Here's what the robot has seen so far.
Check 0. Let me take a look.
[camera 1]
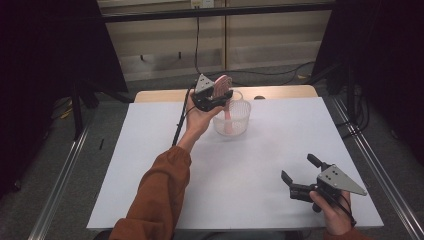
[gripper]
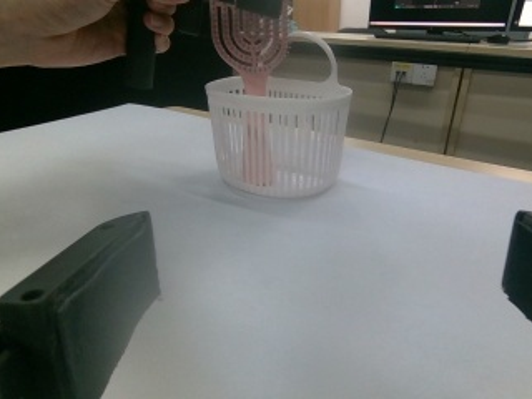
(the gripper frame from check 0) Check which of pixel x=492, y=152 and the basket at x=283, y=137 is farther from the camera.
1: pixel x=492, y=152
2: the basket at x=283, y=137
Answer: 1
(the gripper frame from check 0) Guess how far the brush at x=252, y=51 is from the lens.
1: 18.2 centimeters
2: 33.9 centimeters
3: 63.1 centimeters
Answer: 2
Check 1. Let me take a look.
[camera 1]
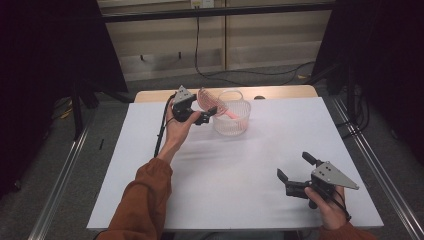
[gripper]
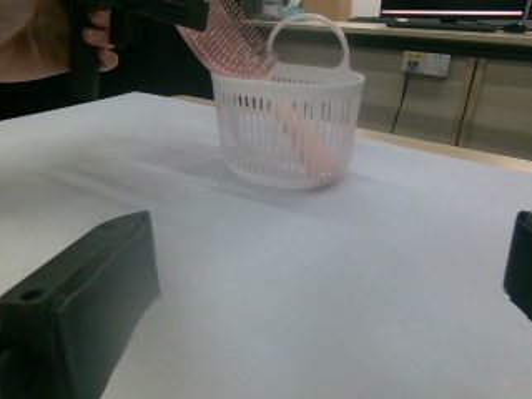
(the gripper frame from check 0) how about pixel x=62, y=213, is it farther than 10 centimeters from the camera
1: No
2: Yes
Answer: 2
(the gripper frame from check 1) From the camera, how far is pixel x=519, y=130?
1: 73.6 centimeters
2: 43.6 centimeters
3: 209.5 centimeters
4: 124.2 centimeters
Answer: 4
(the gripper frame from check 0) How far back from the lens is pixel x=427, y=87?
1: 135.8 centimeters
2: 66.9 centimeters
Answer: 1
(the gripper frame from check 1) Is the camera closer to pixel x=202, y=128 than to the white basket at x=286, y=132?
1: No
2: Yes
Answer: 1
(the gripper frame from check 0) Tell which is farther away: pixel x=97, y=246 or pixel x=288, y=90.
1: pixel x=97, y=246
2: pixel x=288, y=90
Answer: 2
